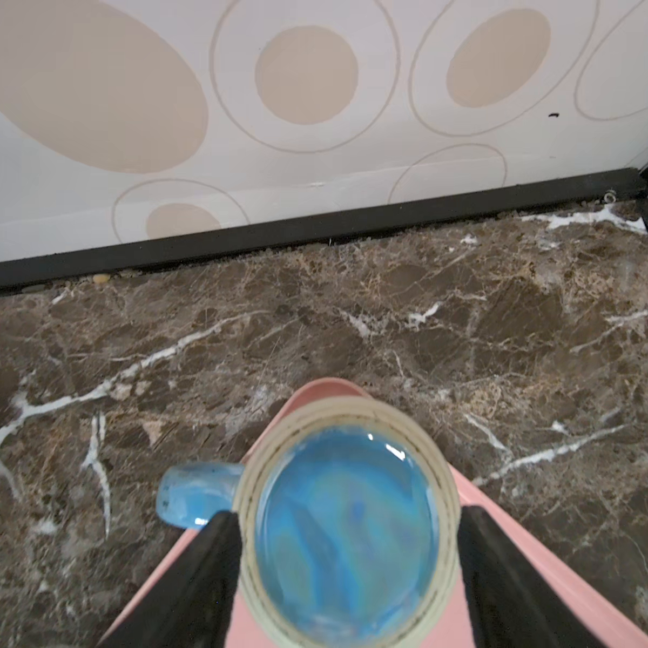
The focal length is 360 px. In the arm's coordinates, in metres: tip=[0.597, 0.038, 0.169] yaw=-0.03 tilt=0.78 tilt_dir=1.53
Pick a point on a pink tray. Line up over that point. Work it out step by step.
Pink tray: pixel (611, 626)
Going straight down, the gripper lands at: (344, 506)
Gap right in the image ≈ 0.159 m
Gap up in the image ≈ -0.079 m
Image right, in the arm's axes = (cos(yaw), sin(yaw)) = (cos(-0.03), sin(-0.03)) = (1.000, -0.030)
Image up, in the arm's axes = (-sin(yaw), cos(yaw)) = (0.030, 1.000)
Move = gap right × image right + gap up × image up = 0.159 × (1.000, -0.030) + (-0.079) × (0.030, 1.000) = (0.157, -0.084) m
Target = tip + move = (0.597, 0.038) + (0.157, -0.084) = (0.754, -0.046) m
Distance to move = √(0.157² + (-0.084)²) = 0.178 m
Lined up before moving (within 0.02 m)? 0.178 ≥ 0.02, so no
